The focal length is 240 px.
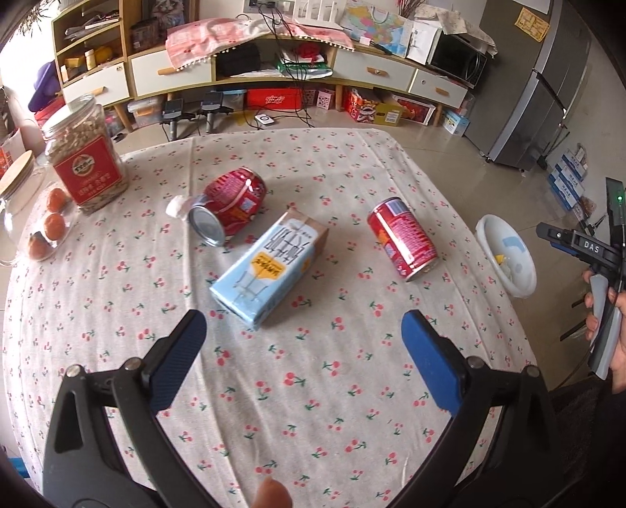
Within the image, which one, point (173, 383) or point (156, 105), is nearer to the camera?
point (173, 383)

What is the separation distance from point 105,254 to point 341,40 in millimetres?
1166

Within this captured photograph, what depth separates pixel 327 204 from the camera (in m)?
0.301

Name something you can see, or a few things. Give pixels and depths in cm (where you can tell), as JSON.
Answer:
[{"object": "red label", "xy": [84, 156]}, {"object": "white crumpled scrap", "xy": [178, 205], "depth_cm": 23.9}, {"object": "bench", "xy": [117, 305], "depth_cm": 18.7}, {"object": "milk carton", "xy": [270, 266], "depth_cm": 20.3}, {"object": "dented red can", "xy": [229, 211], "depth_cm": 23.6}]

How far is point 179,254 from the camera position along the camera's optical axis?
229 mm

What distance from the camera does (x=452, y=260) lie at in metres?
0.280

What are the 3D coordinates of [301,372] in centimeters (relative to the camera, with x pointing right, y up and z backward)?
(-0.1, -11.0, -18.9)

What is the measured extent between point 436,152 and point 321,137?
3.487ft

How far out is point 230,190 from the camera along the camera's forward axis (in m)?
0.252

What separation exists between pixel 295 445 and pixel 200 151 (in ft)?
1.274

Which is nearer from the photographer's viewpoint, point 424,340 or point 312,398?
point 424,340

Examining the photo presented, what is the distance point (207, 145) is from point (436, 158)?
1.166m

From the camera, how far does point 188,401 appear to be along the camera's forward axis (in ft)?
0.508

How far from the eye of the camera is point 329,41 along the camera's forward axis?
0.768m

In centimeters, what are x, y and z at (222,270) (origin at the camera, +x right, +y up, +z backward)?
(-8.1, -2.5, -23.4)

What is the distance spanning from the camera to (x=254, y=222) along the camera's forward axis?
0.894 feet

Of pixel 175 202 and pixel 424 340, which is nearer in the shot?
pixel 424 340

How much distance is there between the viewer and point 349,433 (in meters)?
0.160
